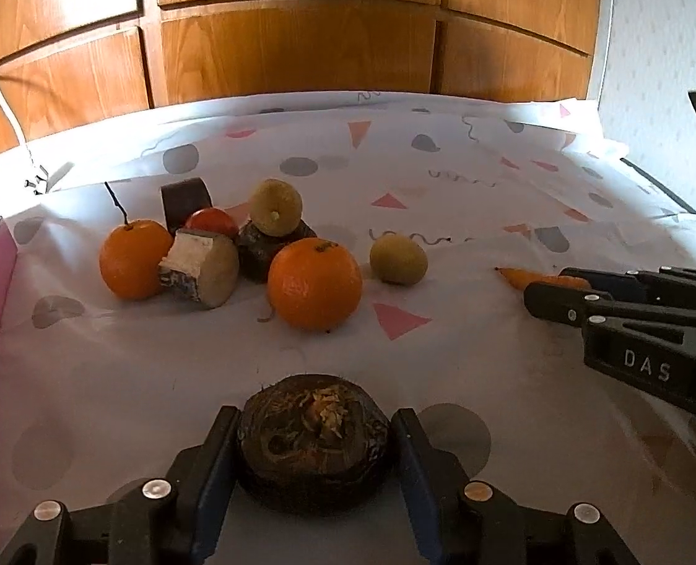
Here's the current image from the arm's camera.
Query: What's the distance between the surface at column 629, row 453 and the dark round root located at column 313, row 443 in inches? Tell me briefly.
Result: I get 5.2in.
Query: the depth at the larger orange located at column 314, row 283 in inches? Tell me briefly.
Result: 5.7in from the camera.
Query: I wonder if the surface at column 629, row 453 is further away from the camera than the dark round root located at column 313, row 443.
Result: Yes
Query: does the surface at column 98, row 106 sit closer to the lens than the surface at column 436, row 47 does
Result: Yes
